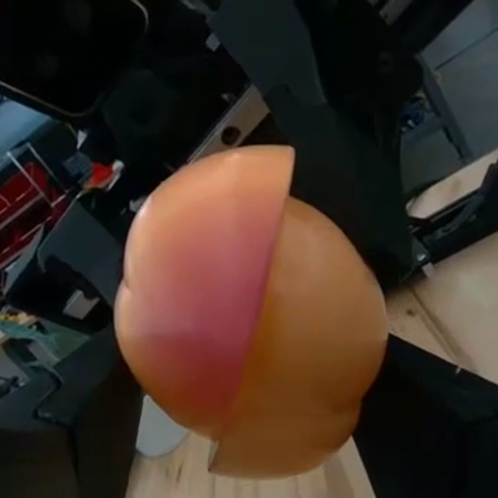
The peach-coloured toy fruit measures 4.4 cm across.
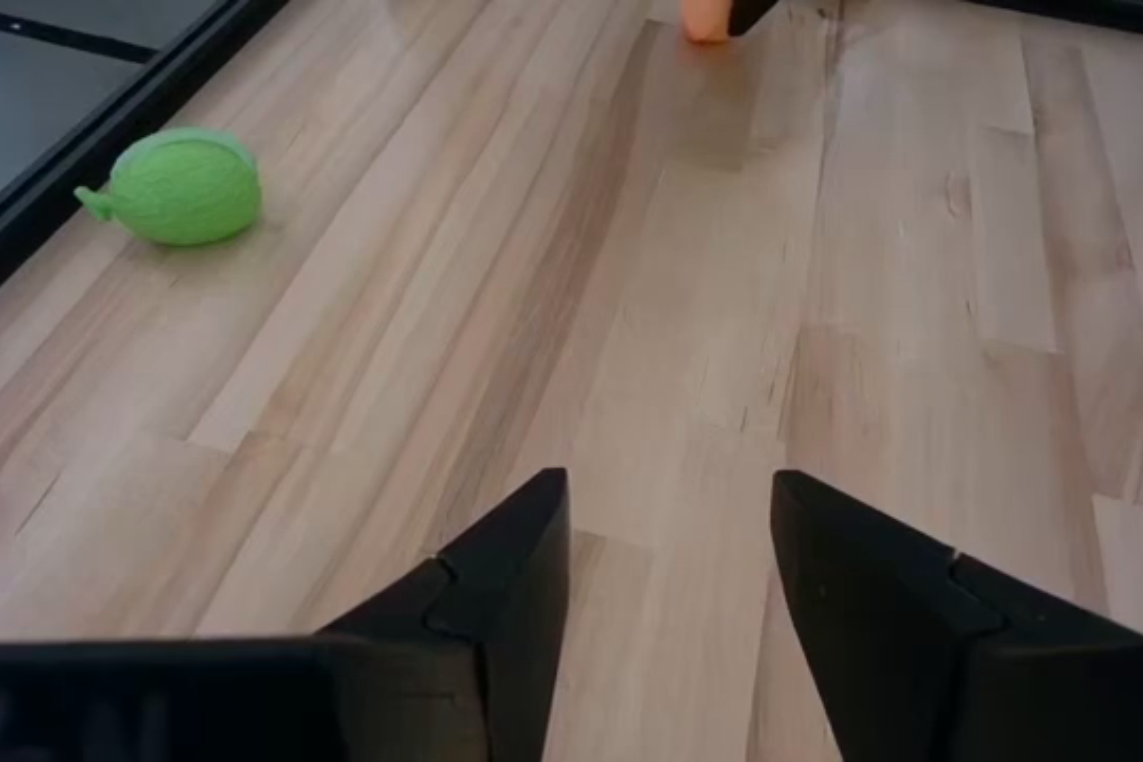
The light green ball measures 5.6 cm across.
